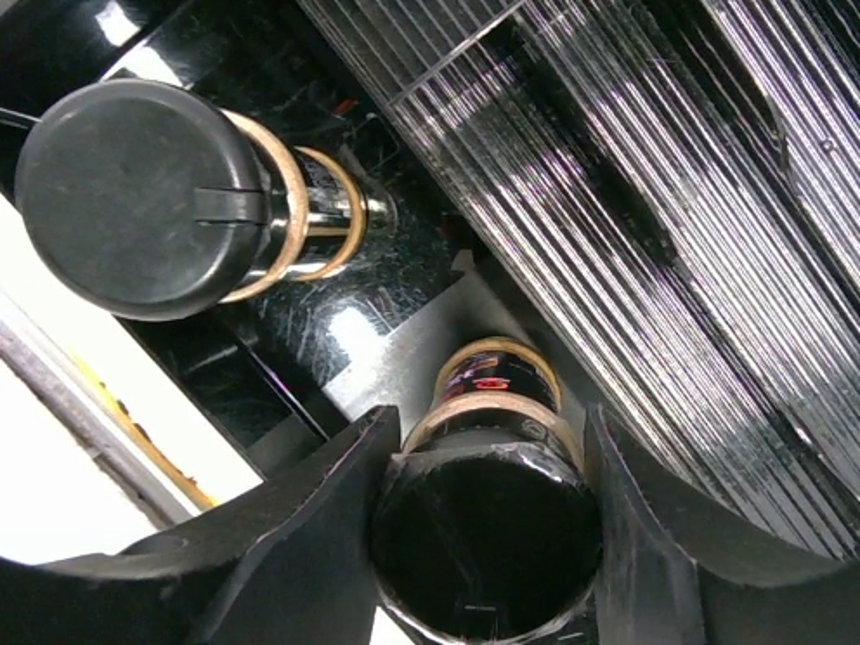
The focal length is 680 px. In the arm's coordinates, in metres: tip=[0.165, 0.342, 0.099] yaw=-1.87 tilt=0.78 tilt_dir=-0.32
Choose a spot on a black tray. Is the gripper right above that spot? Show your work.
Black tray: at (798, 151)
Where the gripper would land: (492, 425)
Error right in the picture ≈ 0.094 m
Error up in the picture ≈ 0.072 m
Picture right, in the arm's axes = (cos(yaw), sin(yaw)) = (cos(-1.87), sin(-1.87)) = (-0.295, -0.956)
Picture up, in the arm's axes = (-sin(yaw), cos(yaw)) = (0.956, -0.295)
Move = error right × picture right + error up × picture up = 0.094 × (-0.295, -0.956) + 0.072 × (0.956, -0.295) = (0.041, -0.111) m
Goal = tip + move = (0.165, 0.342) + (0.041, -0.111) = (0.206, 0.231) m
Distance to move = √(0.041² + (-0.111)²) = 0.118 m
Lined up (within 0.02 m)? 0.118 ≥ 0.02, so no
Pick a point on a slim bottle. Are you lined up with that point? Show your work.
Slim bottle: at (489, 382)
Where the gripper would land: (492, 425)
Error right in the picture ≈ -0.001 m
Error up in the picture ≈ 0.006 m
Picture right, in the arm's axes = (cos(yaw), sin(yaw)) = (cos(-1.87), sin(-1.87)) = (-0.295, -0.956)
Picture up, in the arm's axes = (-sin(yaw), cos(yaw)) = (0.956, -0.295)
Move = error right × picture right + error up × picture up = -0.001 × (-0.295, -0.956) + 0.006 × (0.956, -0.295) = (0.006, -0.001) m
Goal = tip + move = (0.165, 0.342) + (0.006, -0.001) = (0.171, 0.341) m
Distance to move = √(0.006² + (-0.001)²) = 0.006 m
Lined up (within 0.02 m)? 0.006 < 0.02, so yes
